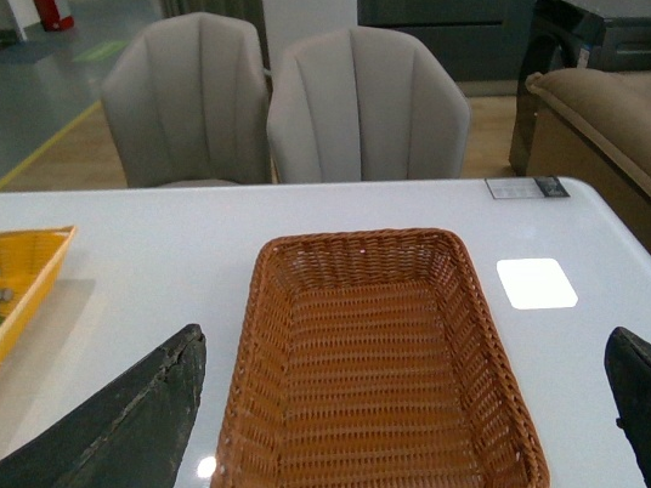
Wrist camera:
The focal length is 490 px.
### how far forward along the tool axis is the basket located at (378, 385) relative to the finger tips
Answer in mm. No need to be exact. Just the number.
264

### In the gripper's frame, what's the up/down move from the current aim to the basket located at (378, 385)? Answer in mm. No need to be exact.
304 down

